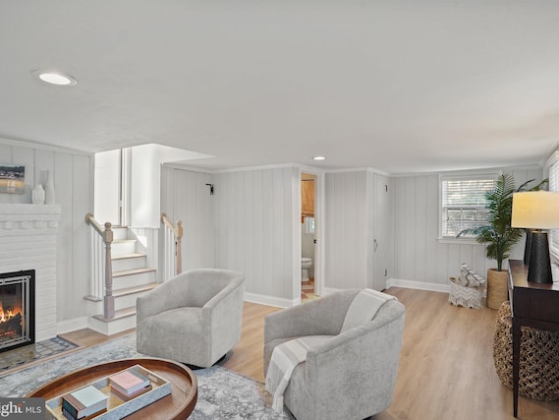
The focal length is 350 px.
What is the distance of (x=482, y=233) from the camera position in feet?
17.2

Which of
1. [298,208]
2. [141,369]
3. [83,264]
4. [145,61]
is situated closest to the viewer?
[145,61]

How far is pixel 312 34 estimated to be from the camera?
145 cm

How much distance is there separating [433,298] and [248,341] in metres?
3.41

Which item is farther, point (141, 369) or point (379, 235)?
point (379, 235)

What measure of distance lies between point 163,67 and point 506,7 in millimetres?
1487

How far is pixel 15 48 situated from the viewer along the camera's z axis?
162 centimetres

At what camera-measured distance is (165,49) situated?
160 centimetres

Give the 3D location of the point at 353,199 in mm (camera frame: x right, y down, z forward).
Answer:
(1190, -174, 5672)

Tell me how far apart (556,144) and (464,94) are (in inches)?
92.1

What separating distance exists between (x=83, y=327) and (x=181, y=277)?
166cm

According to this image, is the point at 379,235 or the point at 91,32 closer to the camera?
the point at 91,32

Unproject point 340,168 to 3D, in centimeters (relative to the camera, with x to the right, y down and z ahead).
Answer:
(98, -66, 566)

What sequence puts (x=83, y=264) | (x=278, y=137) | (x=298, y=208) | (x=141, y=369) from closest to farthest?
(x=141, y=369) < (x=278, y=137) < (x=83, y=264) < (x=298, y=208)

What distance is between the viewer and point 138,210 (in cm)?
538

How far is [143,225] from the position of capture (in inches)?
208

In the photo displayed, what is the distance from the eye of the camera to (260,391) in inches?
108

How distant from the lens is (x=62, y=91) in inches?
85.6

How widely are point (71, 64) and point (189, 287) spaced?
2442 mm

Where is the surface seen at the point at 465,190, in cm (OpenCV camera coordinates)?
(319, -34, 598)

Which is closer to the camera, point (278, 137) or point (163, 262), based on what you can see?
point (278, 137)

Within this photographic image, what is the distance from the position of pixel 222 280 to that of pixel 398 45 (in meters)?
2.70

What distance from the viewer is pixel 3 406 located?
1992 mm
